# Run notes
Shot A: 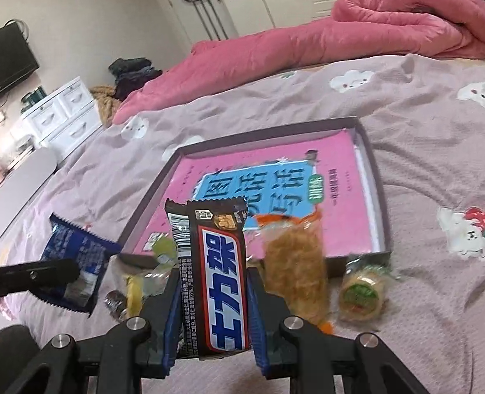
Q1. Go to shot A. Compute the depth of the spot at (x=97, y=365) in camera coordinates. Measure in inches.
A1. 2.2

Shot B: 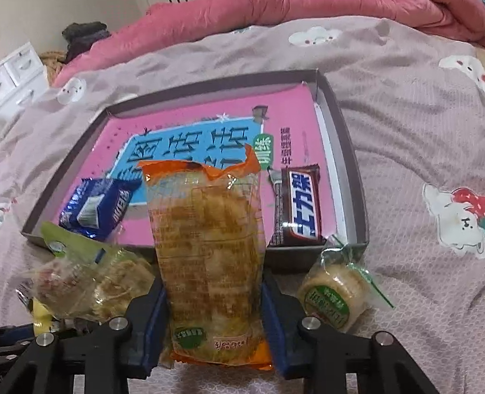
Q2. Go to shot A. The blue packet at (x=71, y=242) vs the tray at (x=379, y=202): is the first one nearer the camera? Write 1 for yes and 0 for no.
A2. 1

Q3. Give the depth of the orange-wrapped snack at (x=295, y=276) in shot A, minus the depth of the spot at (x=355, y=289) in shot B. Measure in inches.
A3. 2.6

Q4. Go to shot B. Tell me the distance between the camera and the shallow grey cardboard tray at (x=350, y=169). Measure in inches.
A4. 6.6

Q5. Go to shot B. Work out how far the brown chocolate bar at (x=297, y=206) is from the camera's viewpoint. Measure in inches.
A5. 6.2

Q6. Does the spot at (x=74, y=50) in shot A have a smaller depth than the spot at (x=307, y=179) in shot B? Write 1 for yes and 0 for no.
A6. 0

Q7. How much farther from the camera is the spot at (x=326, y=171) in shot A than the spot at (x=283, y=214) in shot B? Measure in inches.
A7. 5.8

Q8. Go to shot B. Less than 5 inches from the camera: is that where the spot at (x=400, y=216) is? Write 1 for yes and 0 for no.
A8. 0

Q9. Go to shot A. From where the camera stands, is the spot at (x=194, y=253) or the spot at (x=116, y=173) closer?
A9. spot at (x=194, y=253)

